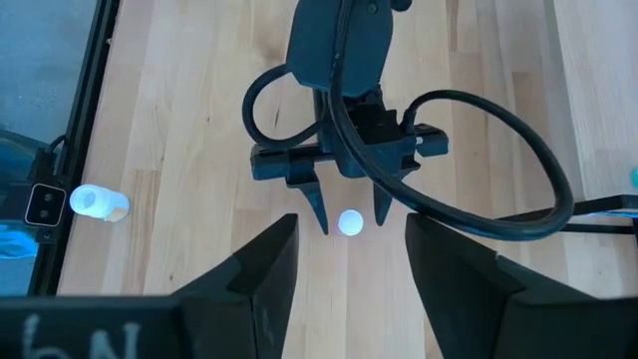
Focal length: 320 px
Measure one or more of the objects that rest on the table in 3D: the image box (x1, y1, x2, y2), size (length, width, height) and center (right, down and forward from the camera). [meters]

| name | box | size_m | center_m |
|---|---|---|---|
| white plastic bottle | [70, 184, 130, 222] | [0.033, 0.030, 0.064] | [-0.241, 0.029, 0.358] |
| white round cap | [70, 184, 111, 218] | [0.033, 0.029, 0.064] | [-0.242, 0.029, 0.358] |

